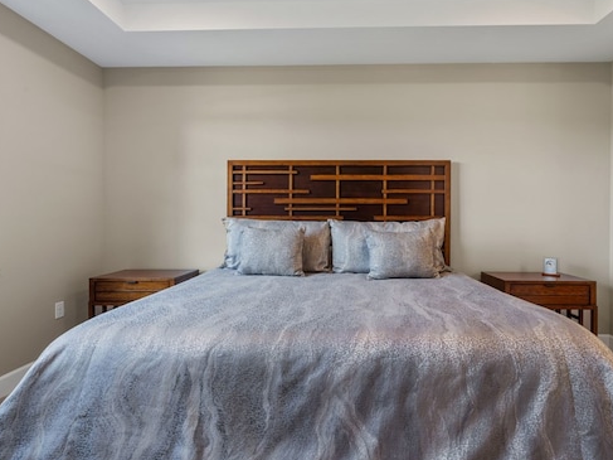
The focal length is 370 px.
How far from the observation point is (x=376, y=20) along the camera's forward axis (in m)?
2.47

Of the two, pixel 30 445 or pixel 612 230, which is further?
pixel 612 230

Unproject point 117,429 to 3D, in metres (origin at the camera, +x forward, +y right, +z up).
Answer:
(1.32, -0.64, -0.68)

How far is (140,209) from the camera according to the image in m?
3.43

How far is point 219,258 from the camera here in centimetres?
337

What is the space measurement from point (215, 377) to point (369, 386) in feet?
1.74

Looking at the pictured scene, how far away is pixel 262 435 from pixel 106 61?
3316mm

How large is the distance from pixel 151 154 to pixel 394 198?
7.23 ft

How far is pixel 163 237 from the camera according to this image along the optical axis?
11.2 feet

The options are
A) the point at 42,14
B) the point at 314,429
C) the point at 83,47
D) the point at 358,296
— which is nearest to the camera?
the point at 314,429

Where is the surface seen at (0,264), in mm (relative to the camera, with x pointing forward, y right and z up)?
(2483, -1921, -211)

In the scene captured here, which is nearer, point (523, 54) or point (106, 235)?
point (523, 54)

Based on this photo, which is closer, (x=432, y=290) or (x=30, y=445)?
(x=30, y=445)

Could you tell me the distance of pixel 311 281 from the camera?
2370 mm

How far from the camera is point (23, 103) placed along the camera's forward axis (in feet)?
8.57

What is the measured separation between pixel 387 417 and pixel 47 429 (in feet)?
3.85

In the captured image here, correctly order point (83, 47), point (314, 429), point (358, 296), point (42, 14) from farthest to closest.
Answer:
point (83, 47) > point (42, 14) > point (358, 296) > point (314, 429)

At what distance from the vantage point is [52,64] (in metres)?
2.86

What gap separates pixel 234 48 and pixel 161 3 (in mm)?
556

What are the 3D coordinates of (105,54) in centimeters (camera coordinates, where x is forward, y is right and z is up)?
(313, -165, 145)

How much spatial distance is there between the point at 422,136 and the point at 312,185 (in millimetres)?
1050

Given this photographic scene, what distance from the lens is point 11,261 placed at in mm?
2560

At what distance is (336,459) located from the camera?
4.03 feet
